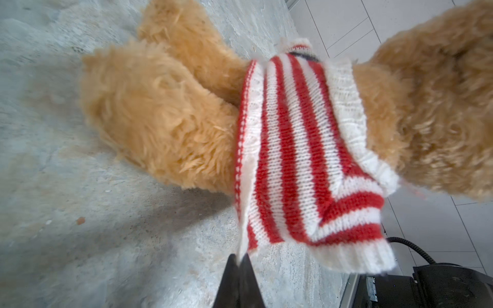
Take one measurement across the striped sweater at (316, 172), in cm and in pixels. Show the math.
Physical size ≈ 9.6 cm
Endpoints: (314, 255), (320, 62)
Size in the image = √((320 − 314)² + (255 − 62)²) = 193 px
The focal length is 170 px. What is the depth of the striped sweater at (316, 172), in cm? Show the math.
Depth = focal length × physical size / size in the image = 170 × 9.6 / 193 = 8.5 cm
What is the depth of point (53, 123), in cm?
10.0
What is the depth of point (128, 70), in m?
0.073
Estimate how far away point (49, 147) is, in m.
0.096
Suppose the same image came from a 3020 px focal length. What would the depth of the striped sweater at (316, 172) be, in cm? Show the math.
Depth = focal length × physical size / size in the image = 3020 × 9.6 / 193 = 150.2 cm
